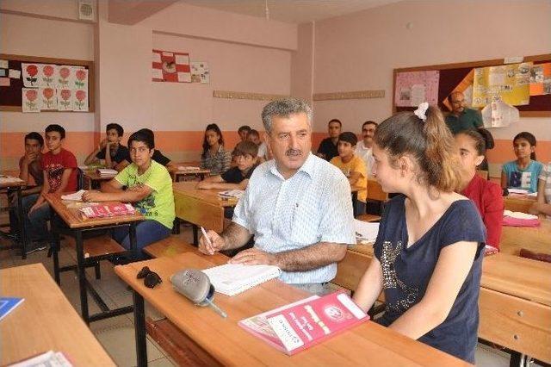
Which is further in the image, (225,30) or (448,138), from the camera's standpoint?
(225,30)

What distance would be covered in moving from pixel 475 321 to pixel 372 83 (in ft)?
19.5

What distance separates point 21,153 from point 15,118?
1.47ft

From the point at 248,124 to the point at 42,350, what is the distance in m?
6.82

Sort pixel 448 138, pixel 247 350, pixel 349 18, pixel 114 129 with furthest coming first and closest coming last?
pixel 349 18, pixel 114 129, pixel 448 138, pixel 247 350

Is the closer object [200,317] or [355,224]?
[200,317]

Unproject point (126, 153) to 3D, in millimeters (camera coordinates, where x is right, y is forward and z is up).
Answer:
(-1852, 5727, 370)

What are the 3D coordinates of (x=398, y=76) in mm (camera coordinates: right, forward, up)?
(1733, 6488, 1515)

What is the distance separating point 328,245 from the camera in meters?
1.85

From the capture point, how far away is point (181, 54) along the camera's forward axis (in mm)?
6941

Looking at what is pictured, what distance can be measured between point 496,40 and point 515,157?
1.41 m

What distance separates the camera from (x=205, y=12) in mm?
6891

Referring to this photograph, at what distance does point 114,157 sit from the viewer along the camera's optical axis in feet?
19.1

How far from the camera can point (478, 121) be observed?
5473mm

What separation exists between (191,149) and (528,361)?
19.6 feet

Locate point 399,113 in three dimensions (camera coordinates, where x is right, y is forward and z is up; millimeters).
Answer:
(362, 1335, 204)

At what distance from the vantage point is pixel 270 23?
761cm

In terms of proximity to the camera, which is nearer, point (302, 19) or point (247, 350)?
point (247, 350)

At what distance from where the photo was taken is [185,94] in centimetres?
700

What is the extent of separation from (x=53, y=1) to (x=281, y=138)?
200 inches

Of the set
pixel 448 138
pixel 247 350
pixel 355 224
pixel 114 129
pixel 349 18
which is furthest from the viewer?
pixel 349 18

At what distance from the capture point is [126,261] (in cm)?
306

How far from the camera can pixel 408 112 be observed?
1.34 metres
